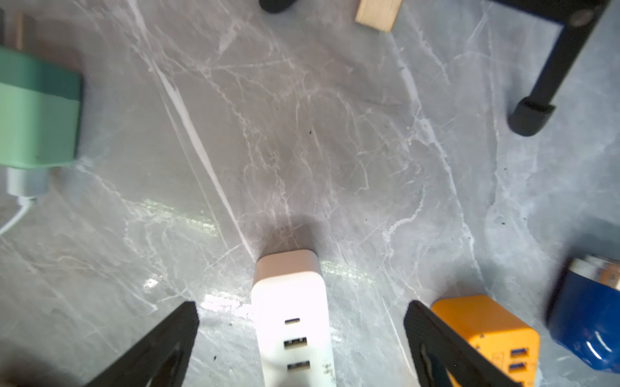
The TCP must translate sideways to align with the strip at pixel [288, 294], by 0.8 cm to the left.
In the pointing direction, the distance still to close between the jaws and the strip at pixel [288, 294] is 1.6 cm.
